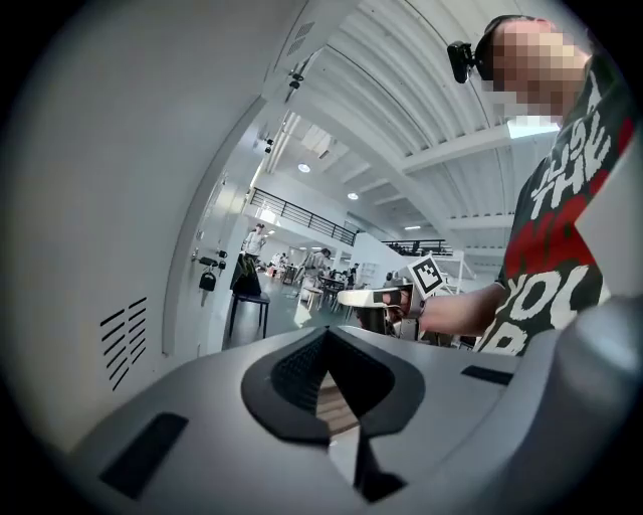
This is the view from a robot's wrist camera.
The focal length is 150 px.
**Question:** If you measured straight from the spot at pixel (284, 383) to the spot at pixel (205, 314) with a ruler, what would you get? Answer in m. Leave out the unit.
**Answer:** 0.58

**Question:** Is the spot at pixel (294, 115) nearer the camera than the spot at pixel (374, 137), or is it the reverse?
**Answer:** spot at pixel (374, 137)

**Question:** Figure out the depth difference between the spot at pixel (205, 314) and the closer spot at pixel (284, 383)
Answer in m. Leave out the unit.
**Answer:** 0.39

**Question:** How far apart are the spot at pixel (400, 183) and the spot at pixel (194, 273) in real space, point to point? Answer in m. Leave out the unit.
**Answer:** 2.44

